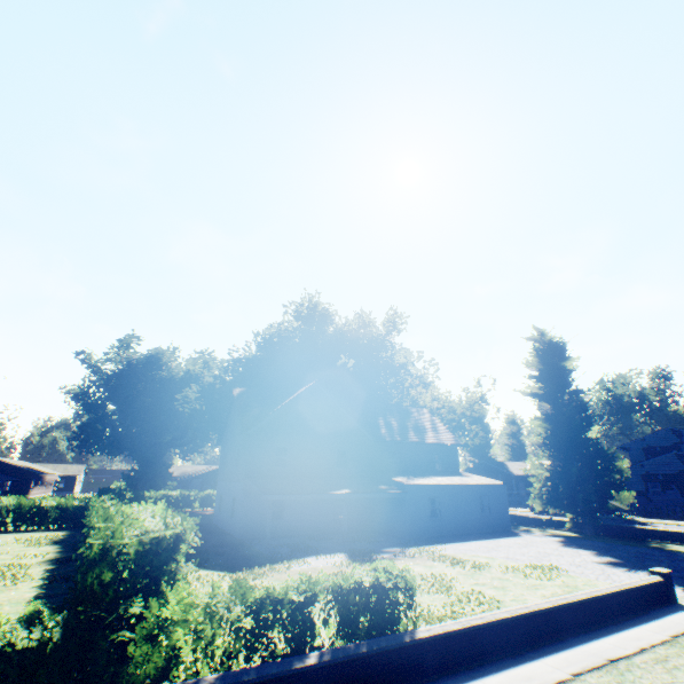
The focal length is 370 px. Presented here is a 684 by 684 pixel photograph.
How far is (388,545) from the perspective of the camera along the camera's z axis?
2141cm

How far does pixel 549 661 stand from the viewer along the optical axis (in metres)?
7.56

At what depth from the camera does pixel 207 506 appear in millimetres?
45852

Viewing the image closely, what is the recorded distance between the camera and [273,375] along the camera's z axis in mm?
43420

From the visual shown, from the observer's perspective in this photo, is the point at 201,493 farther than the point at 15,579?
Yes

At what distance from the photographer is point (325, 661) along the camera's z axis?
20.5 ft

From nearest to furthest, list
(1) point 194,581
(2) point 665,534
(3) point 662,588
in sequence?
(3) point 662,588 → (1) point 194,581 → (2) point 665,534

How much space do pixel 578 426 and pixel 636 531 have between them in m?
7.31

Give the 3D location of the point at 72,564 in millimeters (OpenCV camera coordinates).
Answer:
(-12491, 10428, 16891)

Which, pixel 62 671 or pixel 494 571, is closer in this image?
pixel 62 671

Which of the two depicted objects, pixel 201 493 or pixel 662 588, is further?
pixel 201 493

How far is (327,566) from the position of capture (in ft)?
53.7

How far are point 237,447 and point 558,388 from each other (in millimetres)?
25813

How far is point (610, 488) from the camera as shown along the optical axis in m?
24.8

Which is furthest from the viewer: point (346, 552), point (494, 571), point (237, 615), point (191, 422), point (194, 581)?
point (191, 422)

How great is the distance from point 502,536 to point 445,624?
20.7m

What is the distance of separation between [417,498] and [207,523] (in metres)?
19.4

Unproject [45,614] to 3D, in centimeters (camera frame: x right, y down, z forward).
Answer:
(-486, 450, 594)

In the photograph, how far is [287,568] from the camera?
15.9 metres

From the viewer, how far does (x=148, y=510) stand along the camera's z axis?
10.4 meters

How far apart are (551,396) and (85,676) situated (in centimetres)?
3092

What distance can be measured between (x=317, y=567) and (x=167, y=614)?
38.1 feet

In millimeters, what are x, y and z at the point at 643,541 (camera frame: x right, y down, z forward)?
(19419, 12994, 22967)
